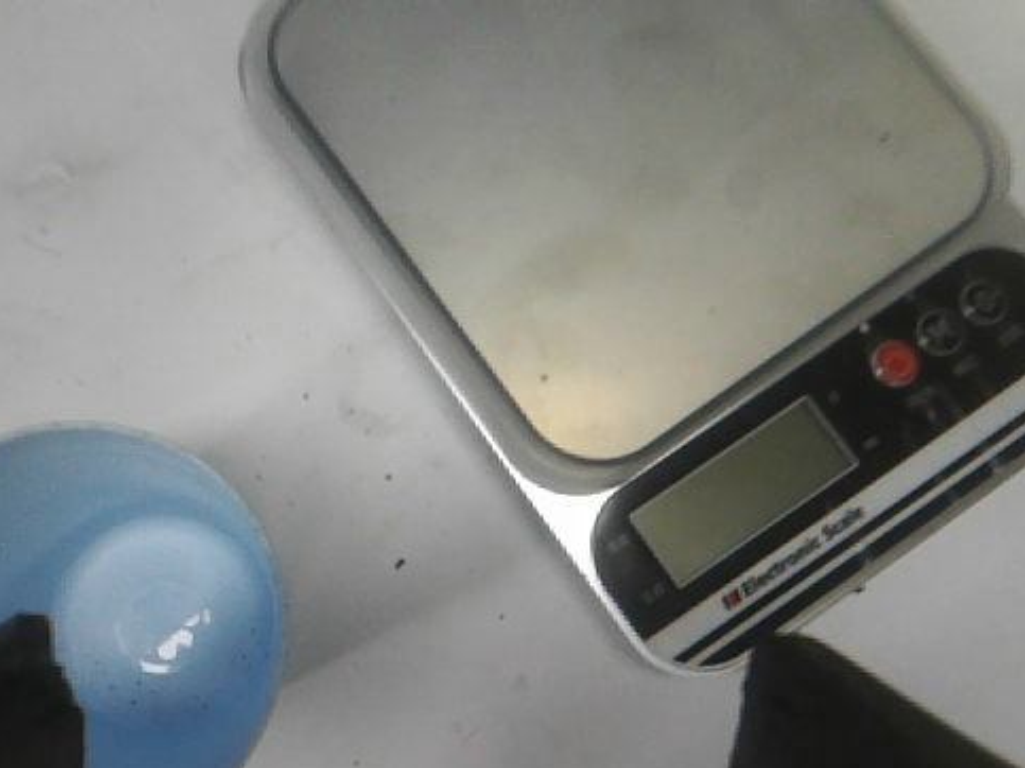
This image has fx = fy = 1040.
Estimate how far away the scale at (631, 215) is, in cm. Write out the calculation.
Actual size ≈ 14.2 cm
Opposite edges: (441, 380), (920, 43)
Size in the image = √((920 - 441)² + (380 - 43)²) = 586 px
Distance = focal length × actual size / size in the image = 1040 × 14.2 / 586 = 25.2 cm
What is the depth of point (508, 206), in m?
0.243
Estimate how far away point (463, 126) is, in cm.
24.6
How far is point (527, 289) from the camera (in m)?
0.241
